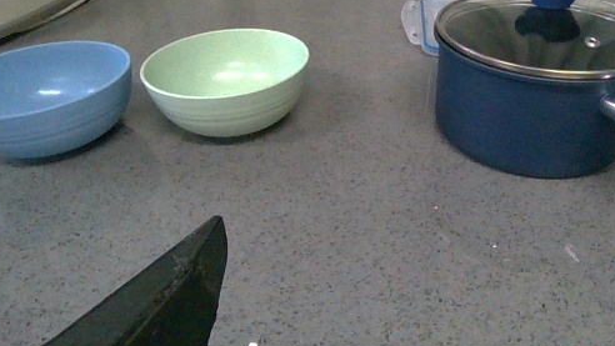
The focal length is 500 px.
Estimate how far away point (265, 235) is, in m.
0.31
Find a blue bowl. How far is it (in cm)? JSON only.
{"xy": [61, 111], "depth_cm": 34.1}
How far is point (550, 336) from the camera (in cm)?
24.8
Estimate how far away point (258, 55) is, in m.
0.47
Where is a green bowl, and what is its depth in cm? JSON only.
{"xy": [228, 81], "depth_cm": 46.4}
